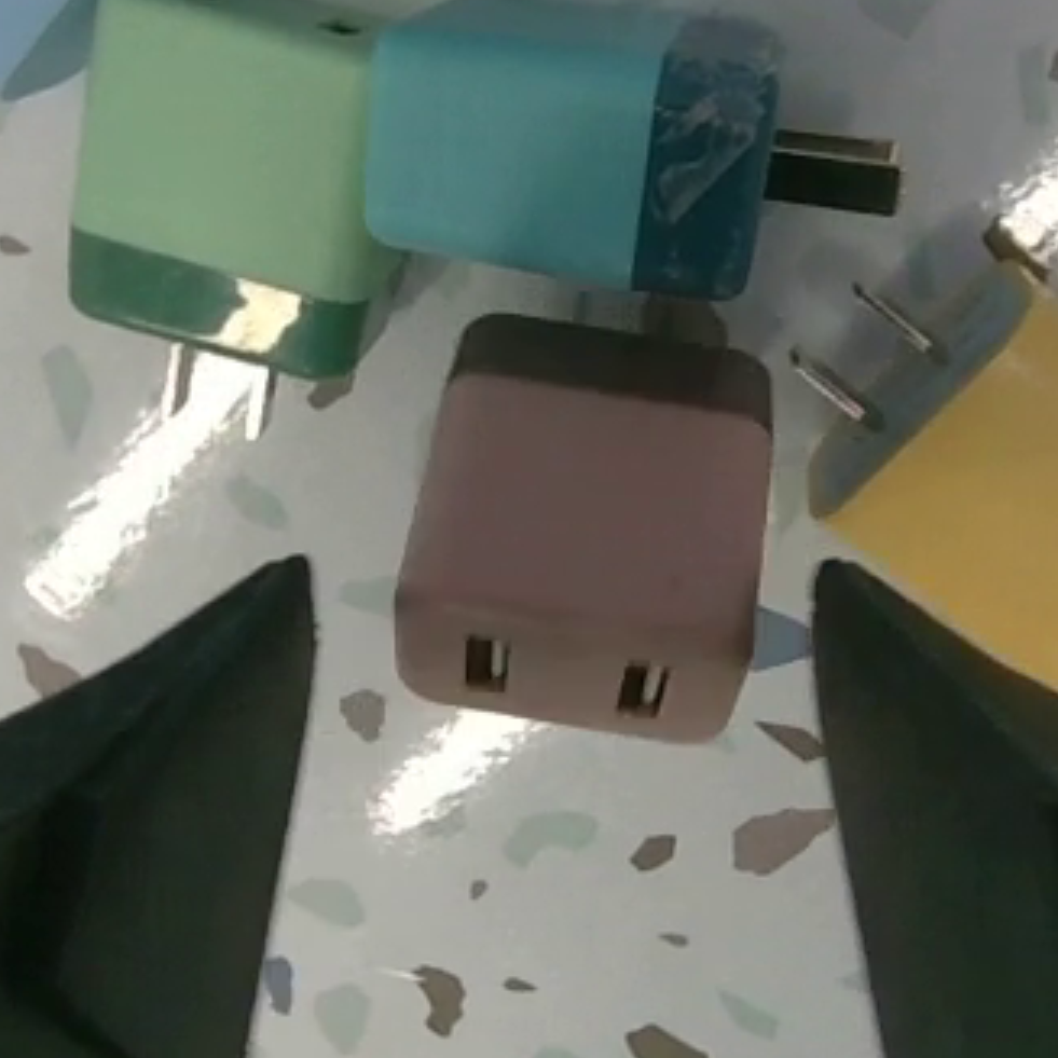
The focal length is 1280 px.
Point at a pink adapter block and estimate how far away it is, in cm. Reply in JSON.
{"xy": [580, 580], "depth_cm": 13.9}
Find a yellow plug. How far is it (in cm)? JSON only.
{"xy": [1040, 493], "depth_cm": 16.1}
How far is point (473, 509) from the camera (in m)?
0.144
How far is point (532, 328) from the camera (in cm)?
16.3
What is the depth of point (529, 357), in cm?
15.7
